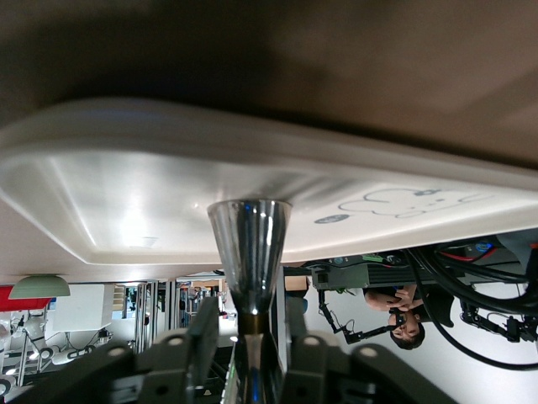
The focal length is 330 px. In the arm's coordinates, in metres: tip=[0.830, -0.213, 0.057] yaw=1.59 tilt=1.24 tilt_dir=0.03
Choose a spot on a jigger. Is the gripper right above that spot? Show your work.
Jigger: pixel (249, 244)
Where the gripper would land: (246, 217)
Offset right in the image ≈ 0.004 m
Offset up in the image ≈ 0.042 m, ignoring height (the point only appears below the landing spot because of the viewpoint)
Image right, in the arm's axes = (cos(yaw), sin(yaw)) = (cos(1.59), sin(1.59)) = (-0.019, 1.000)
Image up, in the arm's axes = (-sin(yaw), cos(yaw)) = (-1.000, -0.019)
Move = offset right × image right + offset up × image up = 0.004 × (-0.019, 1.000) + 0.042 × (-1.000, -0.019) = (-0.042, 0.003) m
Goal = tip + move = (0.830, -0.213) + (-0.042, 0.003) = (0.788, -0.210) m
Distance to move = √((-0.042)² + 0.003²) = 0.042 m
Lined up (within 0.02 m)? 0.042 ≥ 0.02, so no
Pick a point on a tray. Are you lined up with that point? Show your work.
Tray: pixel (126, 194)
Where the gripper would land: (246, 217)
Offset right in the image ≈ -0.038 m
Offset up in the image ≈ 0.064 m
Image right, in the arm's axes = (cos(yaw), sin(yaw)) = (cos(1.59), sin(1.59)) = (-0.019, 1.000)
Image up, in the arm's axes = (-sin(yaw), cos(yaw)) = (-1.000, -0.019)
Move = offset right × image right + offset up × image up = -0.038 × (-0.019, 1.000) + 0.064 × (-1.000, -0.019) = (-0.063, -0.039) m
Goal = tip + move = (0.830, -0.213) + (-0.063, -0.039) = (0.767, -0.252) m
Distance to move = √((-0.063)² + (-0.039)²) = 0.074 m
Lined up (within 0.02 m)? 0.074 ≥ 0.02, so no
